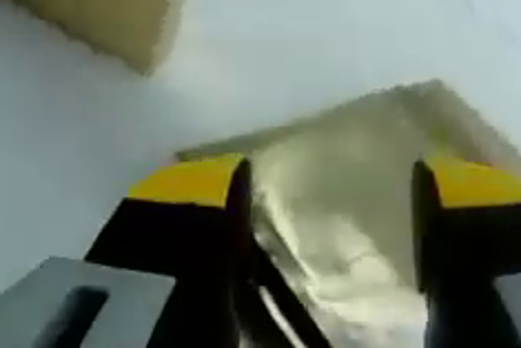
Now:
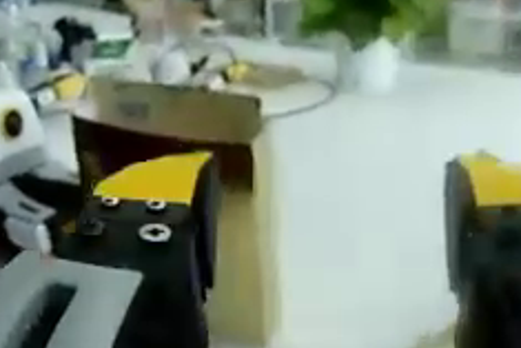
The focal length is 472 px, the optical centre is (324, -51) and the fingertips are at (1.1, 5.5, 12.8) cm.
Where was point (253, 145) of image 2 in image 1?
out of view
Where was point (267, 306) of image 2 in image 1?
[164, 29]
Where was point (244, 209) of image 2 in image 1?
out of view
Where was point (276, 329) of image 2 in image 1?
[165, 58]
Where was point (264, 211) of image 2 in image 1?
out of view
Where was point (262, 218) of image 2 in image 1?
out of view
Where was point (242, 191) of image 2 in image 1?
out of view
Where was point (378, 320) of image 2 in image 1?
[273, 78]
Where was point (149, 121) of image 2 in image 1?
out of view
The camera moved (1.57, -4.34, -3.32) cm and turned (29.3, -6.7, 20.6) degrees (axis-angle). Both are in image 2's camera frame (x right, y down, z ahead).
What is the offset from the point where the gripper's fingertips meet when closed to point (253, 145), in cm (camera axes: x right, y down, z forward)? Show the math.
Same point in image 1: out of view, so can't triangulate
Estimated depth ≈ 22.9 cm
Right of the camera ≈ -3.7 cm
Down from the camera ≈ 10.2 cm
Offset = (right, down, depth) - fingertips = (-3.7, 10.2, 22.9) - (1.1, 5.5, 12.8) = (-4.8, 4.7, 10.1) cm
Between the fingers? no
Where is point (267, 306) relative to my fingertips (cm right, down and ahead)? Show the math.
Same point in image 1: (164, 29)
Lens distortion: too large to triangulate
Estimated depth ≈ 22.1 cm
Right of the camera ≈ -3.4 cm
Down from the camera ≈ 21.5 cm
Offset = (right, down, depth) - fingertips = (-3.4, 21.5, 22.1) - (1.1, 5.5, 12.8) = (-4.5, 16.0, 9.3) cm
Between the fingers? no
